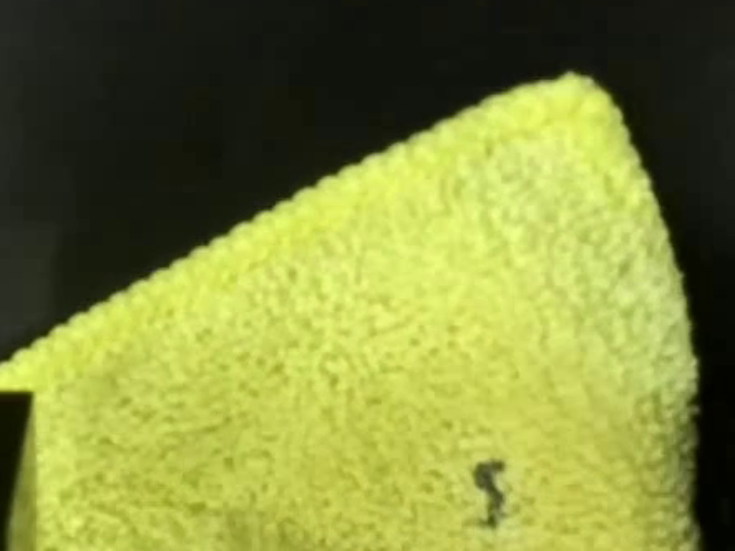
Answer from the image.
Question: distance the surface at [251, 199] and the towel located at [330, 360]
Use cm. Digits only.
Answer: 2.5

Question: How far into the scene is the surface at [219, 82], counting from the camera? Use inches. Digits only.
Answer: 6.3

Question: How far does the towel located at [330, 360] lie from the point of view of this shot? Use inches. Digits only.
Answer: 6.3

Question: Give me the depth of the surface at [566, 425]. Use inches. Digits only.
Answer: 6.2

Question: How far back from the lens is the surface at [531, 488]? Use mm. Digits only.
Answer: 160

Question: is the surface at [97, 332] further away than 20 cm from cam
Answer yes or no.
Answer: No.

